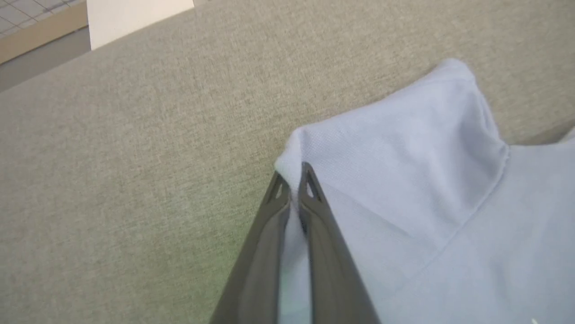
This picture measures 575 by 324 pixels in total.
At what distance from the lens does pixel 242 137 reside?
127 mm

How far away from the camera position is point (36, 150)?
0.435 ft

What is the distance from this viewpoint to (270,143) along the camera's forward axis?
0.127 meters

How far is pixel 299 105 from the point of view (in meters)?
0.128
